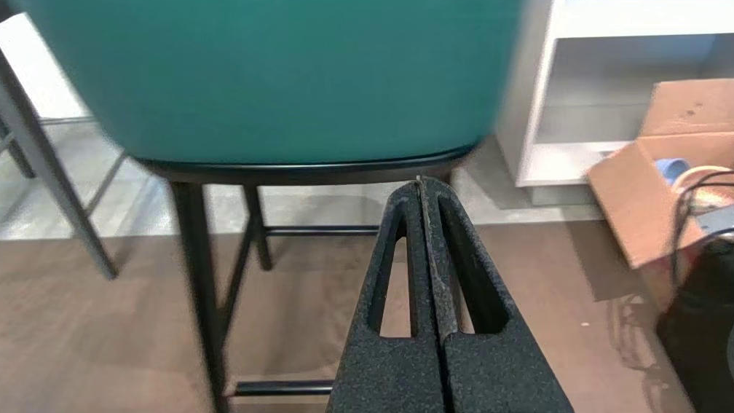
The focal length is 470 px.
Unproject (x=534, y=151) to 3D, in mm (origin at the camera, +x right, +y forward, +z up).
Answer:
(418, 1147, 136)

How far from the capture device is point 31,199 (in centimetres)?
128.0

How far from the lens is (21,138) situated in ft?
2.725

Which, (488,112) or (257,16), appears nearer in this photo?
(257,16)

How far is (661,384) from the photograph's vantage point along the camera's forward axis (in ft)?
2.626

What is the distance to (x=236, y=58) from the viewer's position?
0.318m

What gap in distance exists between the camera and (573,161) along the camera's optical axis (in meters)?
1.099

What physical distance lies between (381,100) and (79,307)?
3.119 ft

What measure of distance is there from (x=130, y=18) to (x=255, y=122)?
10.5 cm

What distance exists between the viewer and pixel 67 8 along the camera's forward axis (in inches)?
11.76

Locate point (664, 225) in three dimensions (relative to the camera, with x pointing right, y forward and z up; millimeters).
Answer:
(537, 814, -34)

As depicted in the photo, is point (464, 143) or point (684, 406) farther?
point (684, 406)

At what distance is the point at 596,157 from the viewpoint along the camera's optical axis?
3.644 feet

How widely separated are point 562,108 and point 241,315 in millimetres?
1018

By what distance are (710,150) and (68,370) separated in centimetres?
140.4

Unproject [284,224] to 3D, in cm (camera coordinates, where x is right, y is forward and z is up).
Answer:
(-20.4, 116.9, -4.6)

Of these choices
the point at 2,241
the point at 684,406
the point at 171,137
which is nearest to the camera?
the point at 171,137

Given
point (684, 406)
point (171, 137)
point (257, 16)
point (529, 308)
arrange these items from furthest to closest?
point (529, 308)
point (684, 406)
point (171, 137)
point (257, 16)

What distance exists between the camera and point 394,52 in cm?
31.4

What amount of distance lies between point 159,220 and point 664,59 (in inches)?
55.39

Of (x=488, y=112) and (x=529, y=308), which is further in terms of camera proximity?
(x=529, y=308)

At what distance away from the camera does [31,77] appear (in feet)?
5.545

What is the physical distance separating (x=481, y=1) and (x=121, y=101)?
270 mm
